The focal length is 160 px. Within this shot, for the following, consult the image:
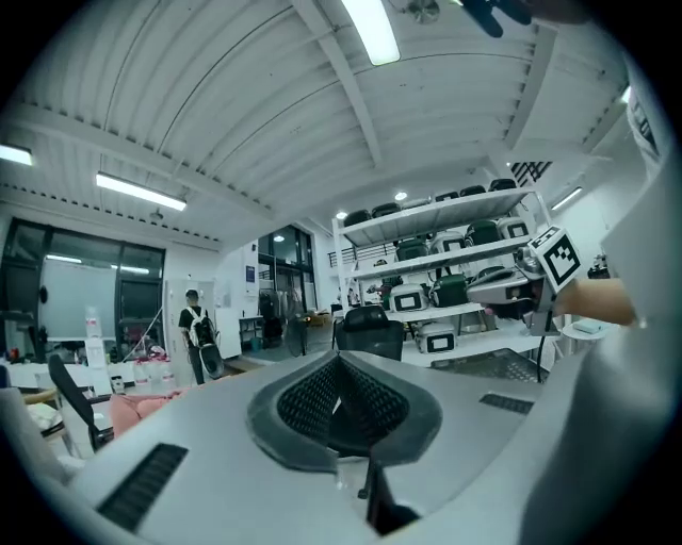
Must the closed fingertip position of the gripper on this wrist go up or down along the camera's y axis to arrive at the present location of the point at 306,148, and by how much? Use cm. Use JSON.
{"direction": "up", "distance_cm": 145.6}

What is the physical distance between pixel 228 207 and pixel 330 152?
5.975 feet

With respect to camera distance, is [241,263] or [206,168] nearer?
[206,168]

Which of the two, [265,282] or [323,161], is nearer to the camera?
[323,161]

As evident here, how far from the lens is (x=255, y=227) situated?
2869 millimetres

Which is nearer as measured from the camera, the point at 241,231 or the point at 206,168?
the point at 206,168

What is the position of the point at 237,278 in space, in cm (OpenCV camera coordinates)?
(-251.1, 9.0, 369.3)

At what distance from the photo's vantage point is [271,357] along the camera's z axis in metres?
2.758

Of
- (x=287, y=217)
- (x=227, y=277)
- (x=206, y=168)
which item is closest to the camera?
(x=206, y=168)

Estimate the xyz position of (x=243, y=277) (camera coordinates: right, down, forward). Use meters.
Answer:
(-2.436, 0.065, 3.875)

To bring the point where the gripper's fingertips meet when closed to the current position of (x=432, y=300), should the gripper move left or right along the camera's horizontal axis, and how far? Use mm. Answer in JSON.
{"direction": "right", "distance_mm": 843}

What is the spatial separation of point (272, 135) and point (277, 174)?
571mm

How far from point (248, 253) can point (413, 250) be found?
4241mm

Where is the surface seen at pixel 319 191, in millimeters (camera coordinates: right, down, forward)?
(-253, -1220, 2172)

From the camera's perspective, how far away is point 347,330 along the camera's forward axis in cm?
120.1

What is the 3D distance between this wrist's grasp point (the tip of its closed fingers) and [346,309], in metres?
1.277

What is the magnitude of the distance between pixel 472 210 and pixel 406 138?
3.608 ft

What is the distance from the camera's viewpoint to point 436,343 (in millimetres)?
1138

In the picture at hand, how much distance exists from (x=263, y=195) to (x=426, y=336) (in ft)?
8.851

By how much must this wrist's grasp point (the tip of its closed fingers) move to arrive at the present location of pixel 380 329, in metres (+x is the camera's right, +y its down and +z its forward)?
(0.322, 0.354, 1.028)

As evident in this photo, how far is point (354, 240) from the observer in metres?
1.725

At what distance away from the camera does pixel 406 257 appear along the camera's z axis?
4.549 feet

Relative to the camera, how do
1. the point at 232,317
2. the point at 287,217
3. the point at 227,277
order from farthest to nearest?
the point at 227,277 > the point at 232,317 > the point at 287,217

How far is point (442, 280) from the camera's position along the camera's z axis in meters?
1.194

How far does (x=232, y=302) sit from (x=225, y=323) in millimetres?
740

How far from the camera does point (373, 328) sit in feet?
3.804

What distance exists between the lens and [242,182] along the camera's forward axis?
1799 millimetres
